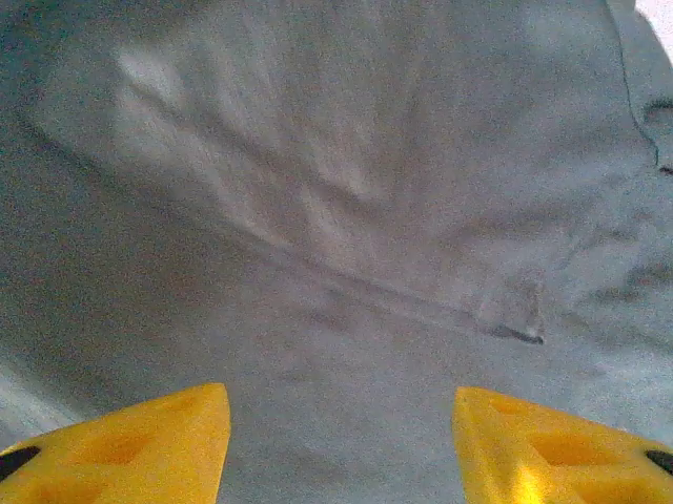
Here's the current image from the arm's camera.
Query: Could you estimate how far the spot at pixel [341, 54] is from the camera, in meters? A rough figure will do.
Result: 0.14m
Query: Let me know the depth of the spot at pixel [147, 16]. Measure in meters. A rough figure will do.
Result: 0.11m
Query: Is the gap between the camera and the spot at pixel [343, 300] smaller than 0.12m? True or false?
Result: false
